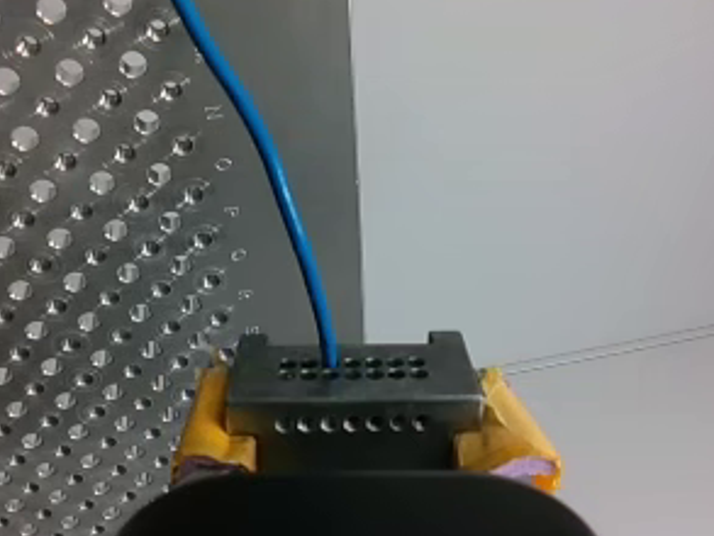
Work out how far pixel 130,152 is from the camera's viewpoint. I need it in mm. 255 mm
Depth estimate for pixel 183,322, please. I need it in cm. 30.2 cm
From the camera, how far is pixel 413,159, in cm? 101.3 cm
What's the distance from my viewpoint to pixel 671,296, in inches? 51.8 in
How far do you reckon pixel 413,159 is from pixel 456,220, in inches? 5.3 in
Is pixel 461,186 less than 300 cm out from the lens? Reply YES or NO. YES
